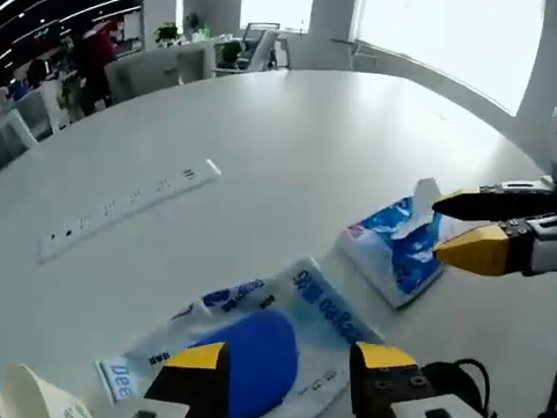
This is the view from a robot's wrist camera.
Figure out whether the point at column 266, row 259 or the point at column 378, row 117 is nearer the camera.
Going with the point at column 266, row 259.
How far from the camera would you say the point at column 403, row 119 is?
54.2 centimeters or so.
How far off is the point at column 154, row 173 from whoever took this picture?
37.5 centimeters, roughly.
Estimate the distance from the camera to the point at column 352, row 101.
It's about 60.1 centimeters away.
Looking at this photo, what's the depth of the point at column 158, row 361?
That's 16.6 centimeters.
